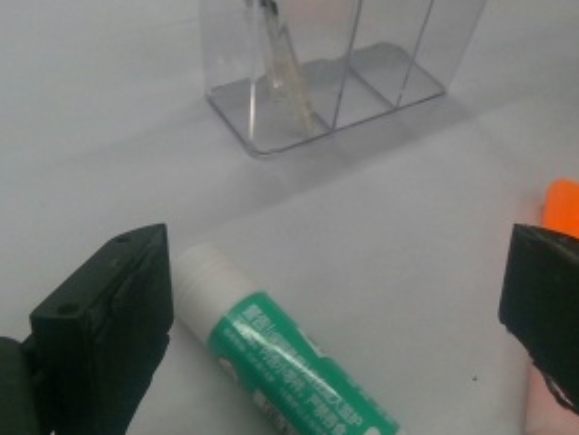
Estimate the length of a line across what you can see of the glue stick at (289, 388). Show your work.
Actual size: about 2.3 cm
Opposite edges: (265, 413), (323, 356)
Apparent size = sqrt((323 - 265)^2 + (413 - 356)^2) = 81 px
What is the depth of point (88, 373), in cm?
6.4
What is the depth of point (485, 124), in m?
0.24
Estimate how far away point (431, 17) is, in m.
0.20
